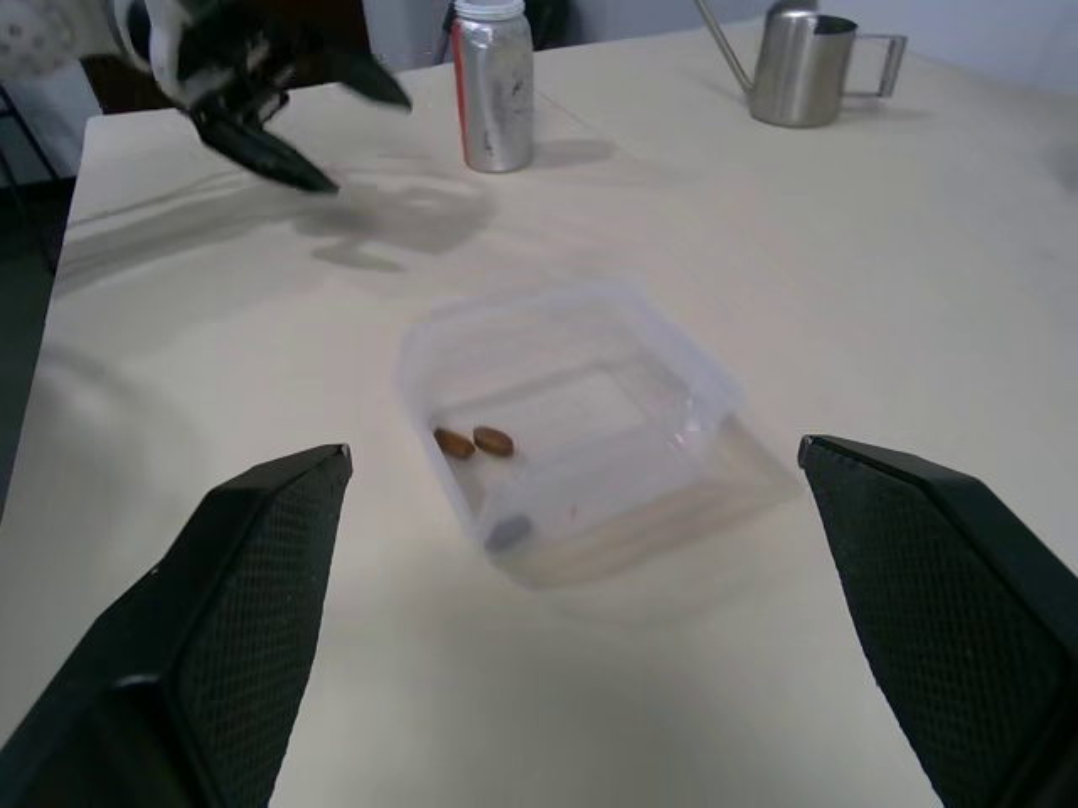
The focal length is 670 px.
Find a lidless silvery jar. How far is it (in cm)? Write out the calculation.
Pixel: (492, 32)
Edges: (459, 88), (533, 84)
Span in pixels = √((533 − 459)² + (88 − 84)²) = 74 px
Real span ≈ 5.3 cm
Depth = focal length × real span / span in pixels = 670 × 5.3 / 74 = 48.0 cm
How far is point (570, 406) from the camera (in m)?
0.296
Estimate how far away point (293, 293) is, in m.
0.377
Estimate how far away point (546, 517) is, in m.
0.250
